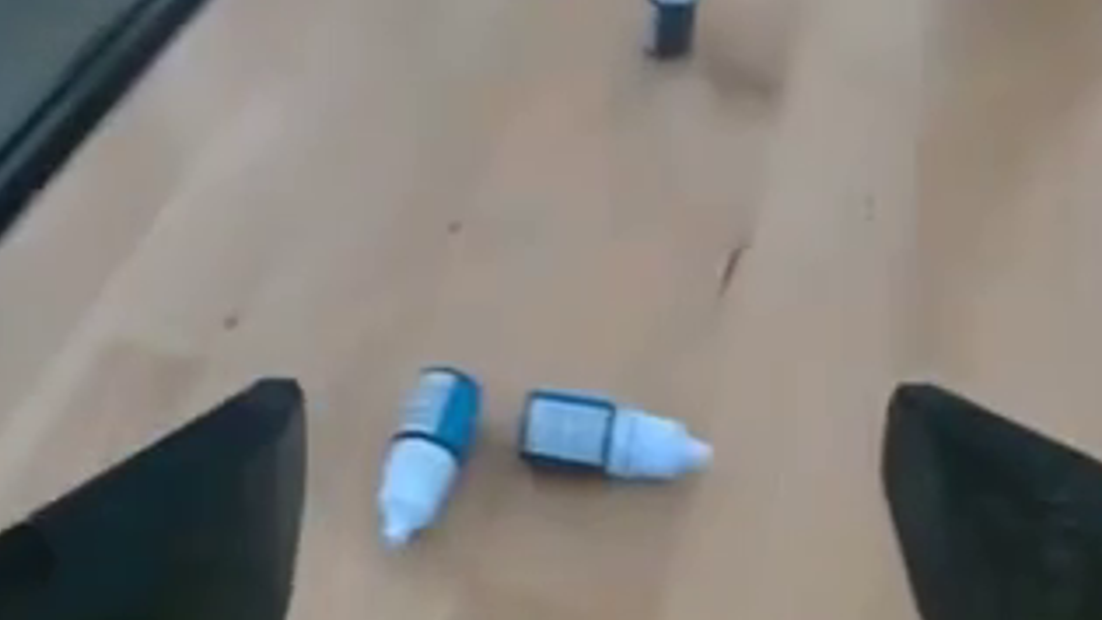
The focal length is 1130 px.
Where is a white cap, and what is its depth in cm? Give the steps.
Position in the image: (655, 453)
Edges: (613, 440), (708, 464)
Size in the image = √((708 - 613)² + (464 - 440)²) = 98 px
Physical size ≈ 2.5 cm
Distance from the camera = focal length × physical size / size in the image = 1130 × 2.5 / 98 = 28.8 cm
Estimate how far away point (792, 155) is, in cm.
37.3
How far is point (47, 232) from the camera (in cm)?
36.3
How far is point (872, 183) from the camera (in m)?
0.362
